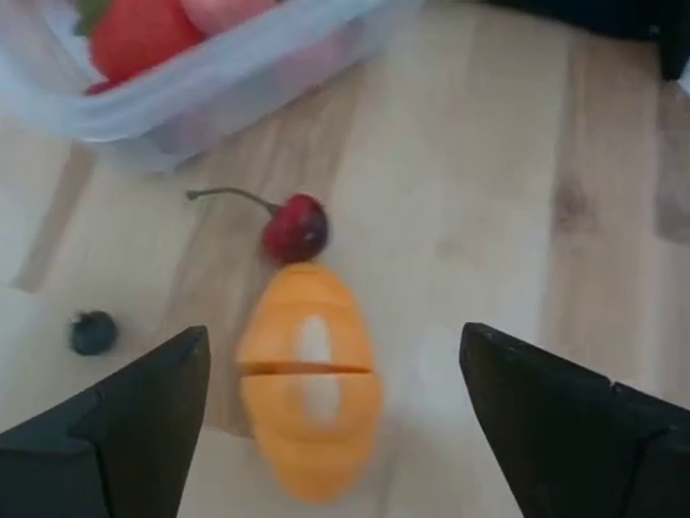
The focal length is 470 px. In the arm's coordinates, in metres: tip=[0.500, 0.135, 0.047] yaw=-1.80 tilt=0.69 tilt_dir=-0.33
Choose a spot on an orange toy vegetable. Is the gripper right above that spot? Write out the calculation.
Orange toy vegetable: at (308, 377)
Spot straight below the gripper: (325, 354)
Offset right in the picture ~ -0.005 m
Offset up in the picture ~ -0.006 m
Picture right, in the arm's axes = (cos(yaw), sin(yaw)) = (cos(-1.80), sin(-1.80)) = (-0.227, -0.974)
Picture up, in the arm's axes = (-sin(yaw), cos(yaw)) = (0.974, -0.227)
Move = offset right * picture right + offset up * picture up = -0.005 * (-0.227, -0.974) + (-0.006) * (0.974, -0.227) = (-0.005, 0.006) m
Goal = tip + move = (0.500, 0.135) + (-0.005, 0.006) = (0.495, 0.141) m
Length of the move = sqrt((-0.005)**2 + 0.006**2) = 0.008 m
Lined up (within 0.02 m)? 0.008 < 0.02, so yes
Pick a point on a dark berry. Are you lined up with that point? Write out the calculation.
Dark berry: at (92, 331)
Spot straight below the gripper: (325, 354)
Offset right in the picture ~ -0.071 m
Offset up in the picture ~ 0.009 m
Picture right, in the arm's axes = (cos(yaw), sin(yaw)) = (cos(-1.80), sin(-1.80)) = (-0.227, -0.974)
Picture up, in the arm's axes = (-sin(yaw), cos(yaw)) = (0.974, -0.227)
Move = offset right * picture right + offset up * picture up = -0.071 * (-0.227, -0.974) + 0.009 * (0.974, -0.227) = (0.025, 0.067) m
Goal = tip + move = (0.500, 0.135) + (0.025, 0.067) = (0.525, 0.202) m
Length of the move = sqrt(0.025**2 + 0.067**2) = 0.072 m
Lined up (within 0.02 m)? 0.072 >= 0.02, so no
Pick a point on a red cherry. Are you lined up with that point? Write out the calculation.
Red cherry: at (298, 228)
Spot straight below the gripper: (325, 354)
Offset right in the picture ~ -0.005 m
Offset up in the picture ~ 0.045 m
Picture right, in the arm's axes = (cos(yaw), sin(yaw)) = (cos(-1.80), sin(-1.80)) = (-0.227, -0.974)
Picture up, in the arm's axes = (-sin(yaw), cos(yaw)) = (0.974, -0.227)
Move = offset right * picture right + offset up * picture up = -0.005 * (-0.227, -0.974) + 0.045 * (0.974, -0.227) = (0.045, -0.005) m
Goal = tip + move = (0.500, 0.135) + (0.045, -0.005) = (0.545, 0.130) m
Length of the move = sqrt(0.045**2 + (-0.005)**2) = 0.045 m
Lined up (within 0.02 m)? 0.045 >= 0.02, so no
